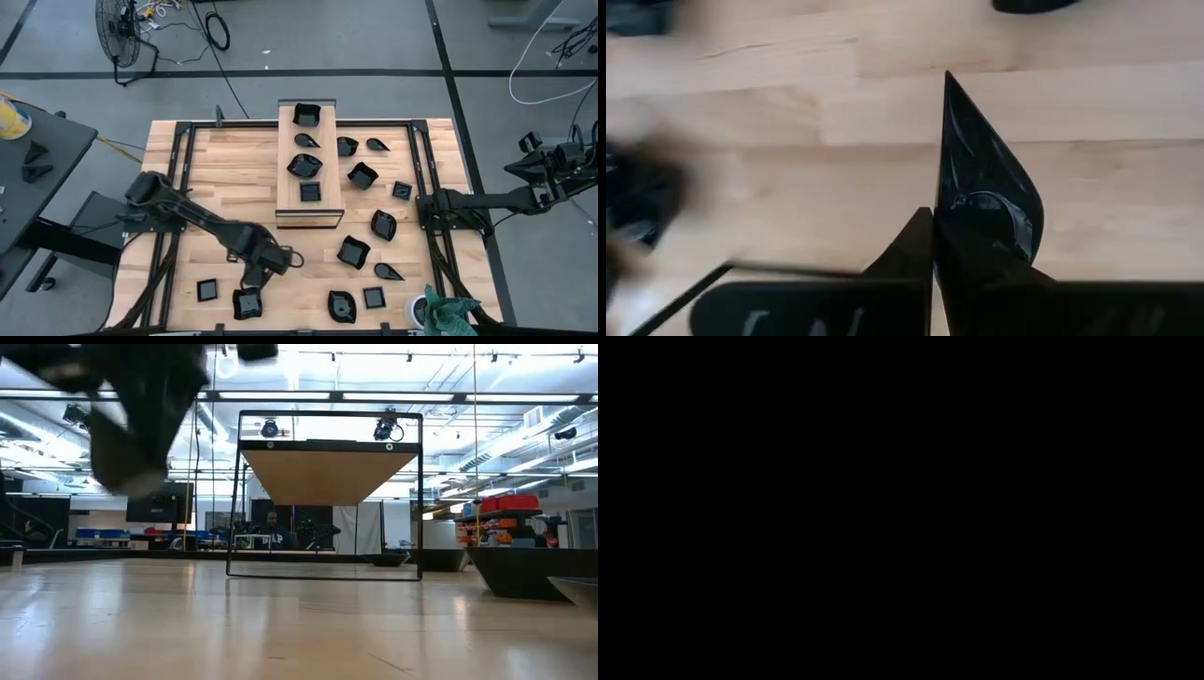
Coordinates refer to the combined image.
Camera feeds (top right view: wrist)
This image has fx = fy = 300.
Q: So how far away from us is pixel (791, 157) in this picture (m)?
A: Its depth is about 0.247 metres.
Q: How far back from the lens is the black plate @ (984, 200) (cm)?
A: Approximately 11.8 centimetres.
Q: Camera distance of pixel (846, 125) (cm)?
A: The camera is 22.9 centimetres from pixel (846, 125).
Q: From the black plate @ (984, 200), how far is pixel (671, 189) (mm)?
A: It comes to 288 millimetres.
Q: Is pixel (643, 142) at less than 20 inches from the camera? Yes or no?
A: Yes
